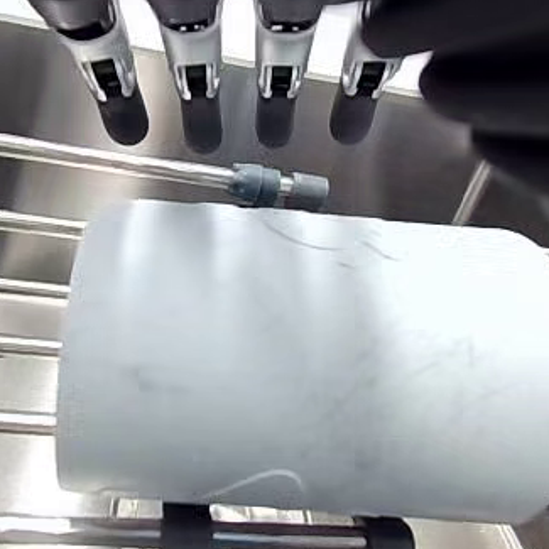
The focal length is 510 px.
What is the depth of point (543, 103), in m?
0.061
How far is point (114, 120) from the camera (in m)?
0.160
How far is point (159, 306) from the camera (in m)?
0.103
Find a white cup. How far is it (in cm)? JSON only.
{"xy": [325, 372], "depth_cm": 10.3}
